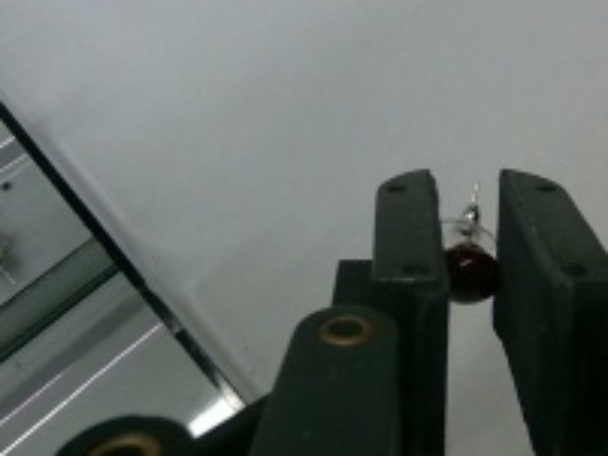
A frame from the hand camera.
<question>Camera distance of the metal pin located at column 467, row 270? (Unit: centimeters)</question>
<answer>9.4 centimeters.</answer>
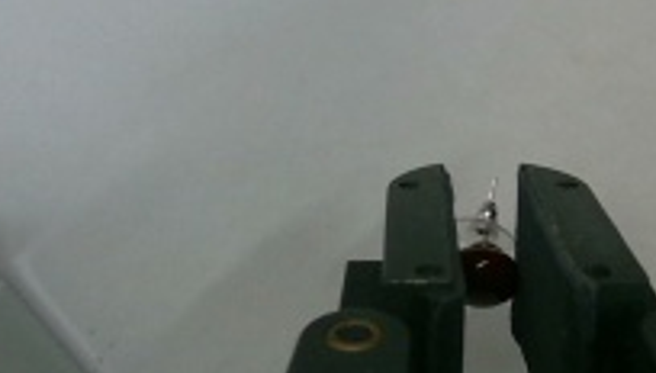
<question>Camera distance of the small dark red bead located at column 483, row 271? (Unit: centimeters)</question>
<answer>9.4 centimeters.</answer>
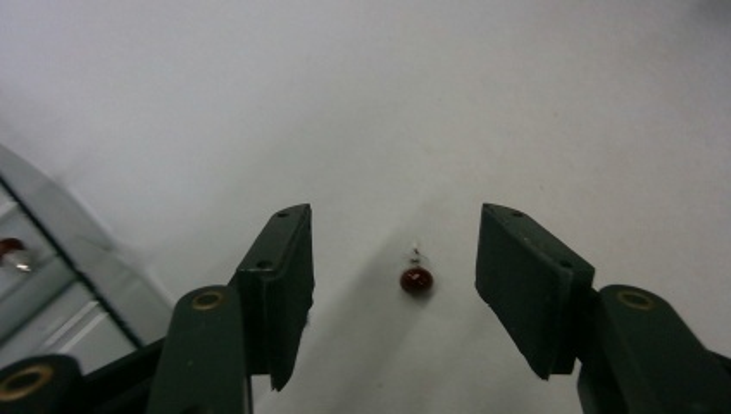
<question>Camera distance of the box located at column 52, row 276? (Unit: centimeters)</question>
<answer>14.2 centimeters.</answer>
